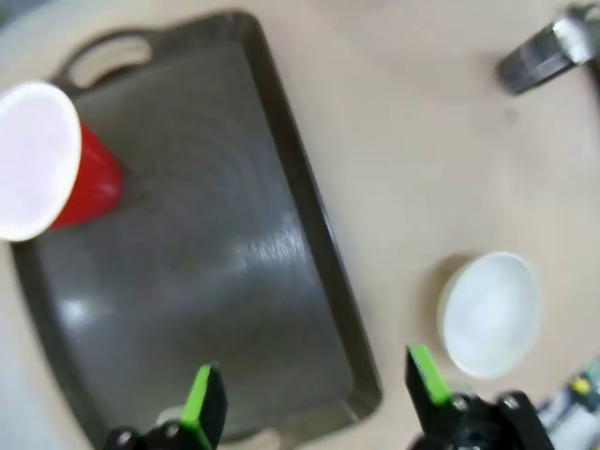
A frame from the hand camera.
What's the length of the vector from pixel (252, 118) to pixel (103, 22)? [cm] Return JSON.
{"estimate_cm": 19.8}
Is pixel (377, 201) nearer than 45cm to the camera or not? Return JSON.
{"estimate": true}
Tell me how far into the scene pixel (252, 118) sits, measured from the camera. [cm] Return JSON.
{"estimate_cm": 28.2}
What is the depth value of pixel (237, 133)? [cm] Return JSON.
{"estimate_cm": 28.0}
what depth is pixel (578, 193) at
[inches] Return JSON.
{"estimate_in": 13.4}
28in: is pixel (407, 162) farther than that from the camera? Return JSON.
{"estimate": false}
